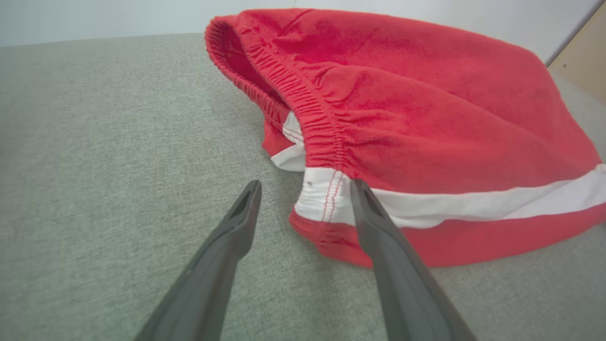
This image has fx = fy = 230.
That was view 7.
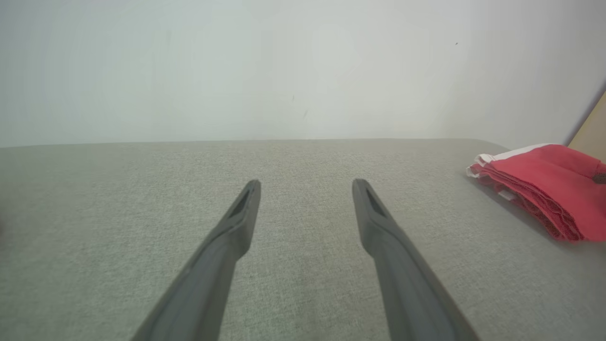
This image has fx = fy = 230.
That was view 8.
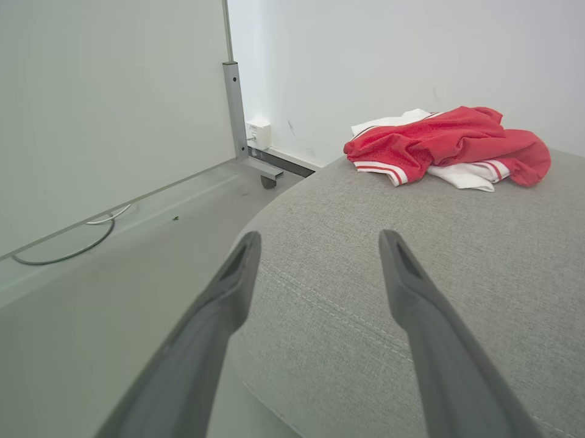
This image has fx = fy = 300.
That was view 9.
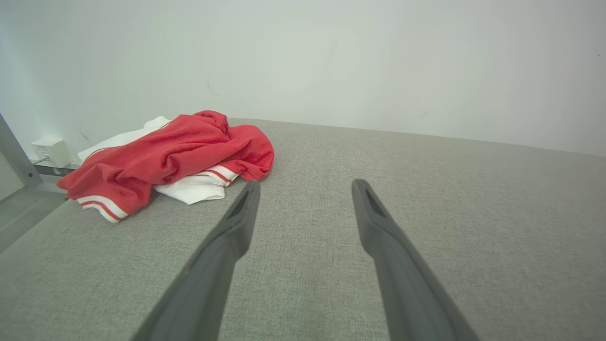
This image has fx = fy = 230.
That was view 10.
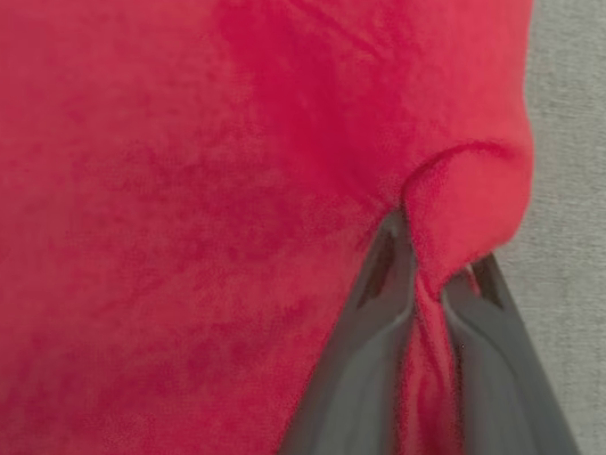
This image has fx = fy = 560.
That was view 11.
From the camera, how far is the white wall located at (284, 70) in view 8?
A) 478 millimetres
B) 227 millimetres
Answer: A) 478 millimetres
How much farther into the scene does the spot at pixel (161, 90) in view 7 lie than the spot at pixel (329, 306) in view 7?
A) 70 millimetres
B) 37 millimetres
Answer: A) 70 millimetres
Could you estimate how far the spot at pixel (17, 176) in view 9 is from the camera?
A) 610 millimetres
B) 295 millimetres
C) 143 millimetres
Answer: A) 610 millimetres
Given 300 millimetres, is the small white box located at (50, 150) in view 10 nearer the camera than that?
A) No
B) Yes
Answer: A) No
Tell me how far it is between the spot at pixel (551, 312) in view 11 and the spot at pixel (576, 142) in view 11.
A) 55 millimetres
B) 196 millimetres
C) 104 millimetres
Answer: A) 55 millimetres
